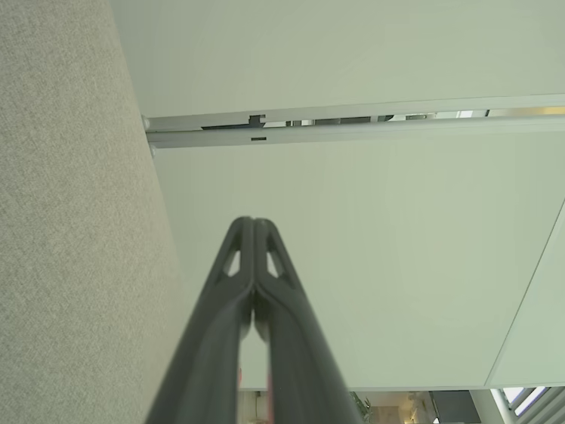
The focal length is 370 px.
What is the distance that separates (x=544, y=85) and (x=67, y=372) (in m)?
0.918

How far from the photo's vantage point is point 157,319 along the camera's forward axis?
1.378 feet

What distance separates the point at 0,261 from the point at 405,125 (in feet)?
2.547

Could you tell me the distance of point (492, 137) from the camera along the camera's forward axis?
83.2 cm

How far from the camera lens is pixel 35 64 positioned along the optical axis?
0.689ft

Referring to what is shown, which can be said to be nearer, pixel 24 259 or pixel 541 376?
pixel 24 259

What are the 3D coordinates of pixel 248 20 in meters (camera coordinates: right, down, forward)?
(-0.063, -0.362, 0.691)

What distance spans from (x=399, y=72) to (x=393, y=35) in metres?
0.072

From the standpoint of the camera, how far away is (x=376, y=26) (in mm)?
699

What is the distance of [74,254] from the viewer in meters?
0.249

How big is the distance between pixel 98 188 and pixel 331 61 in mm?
581

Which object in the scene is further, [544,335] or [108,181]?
[544,335]

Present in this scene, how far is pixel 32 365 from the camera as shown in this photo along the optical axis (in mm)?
205

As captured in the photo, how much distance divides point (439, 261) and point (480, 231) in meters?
0.125

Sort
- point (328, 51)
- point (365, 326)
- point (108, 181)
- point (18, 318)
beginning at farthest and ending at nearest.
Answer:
point (365, 326)
point (328, 51)
point (108, 181)
point (18, 318)

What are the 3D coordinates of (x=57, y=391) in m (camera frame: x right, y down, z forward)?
(-0.150, 0.120, 0.228)

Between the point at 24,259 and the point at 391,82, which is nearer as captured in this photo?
the point at 24,259

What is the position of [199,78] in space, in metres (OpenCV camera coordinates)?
(-0.173, -0.278, 0.748)

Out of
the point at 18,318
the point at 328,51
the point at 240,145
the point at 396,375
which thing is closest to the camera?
the point at 18,318

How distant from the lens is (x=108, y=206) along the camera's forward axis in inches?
12.04

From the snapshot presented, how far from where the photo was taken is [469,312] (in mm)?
1136

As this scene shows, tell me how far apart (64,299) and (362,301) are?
98.1 centimetres

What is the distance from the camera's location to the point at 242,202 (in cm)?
92.7
